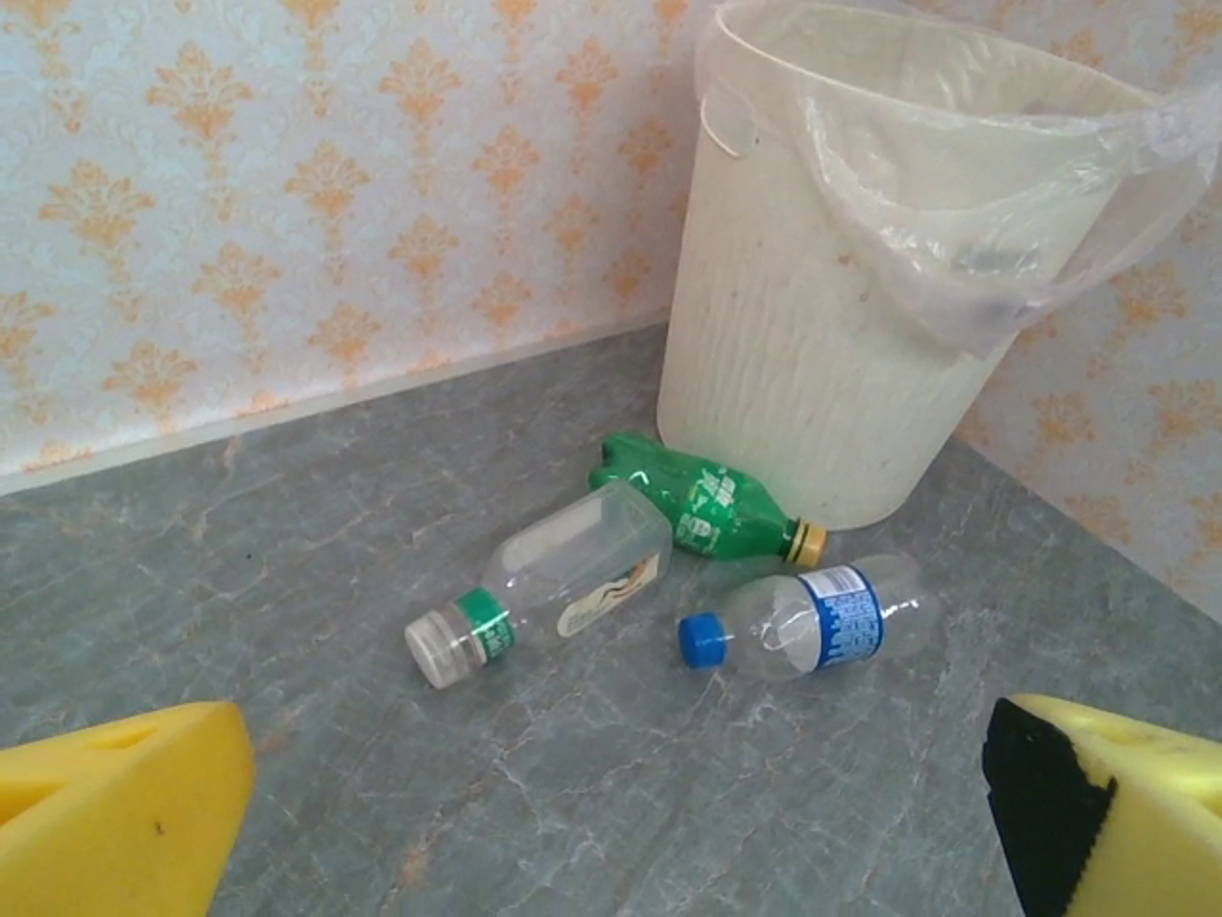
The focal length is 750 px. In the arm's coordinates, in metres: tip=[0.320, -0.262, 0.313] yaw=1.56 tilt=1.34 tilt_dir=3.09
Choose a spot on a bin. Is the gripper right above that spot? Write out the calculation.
Bin: pixel (802, 363)
Going straight down, the gripper lands: below the image
Gap right in the image ≈ 0.141 m
Gap up in the image ≈ 0.345 m
Image right, in the arm's axes = (cos(yaw), sin(yaw)) = (cos(1.56), sin(1.56)) = (0.011, 1.000)
Image up, in the arm's axes = (-sin(yaw), cos(yaw)) = (-1.000, 0.011)
Move = gap right × image right + gap up × image up = 0.141 × (0.011, 1.000) + 0.345 × (-1.000, 0.011) = (-0.343, 0.145) m
Goal = tip + move = (0.320, -0.262) + (-0.343, 0.145) = (-0.023, -0.117) m
Distance to move = √((-0.343)² + 0.145²) = 0.372 m
Lined up (within 0.02 m)? 0.372 ≥ 0.02, so no
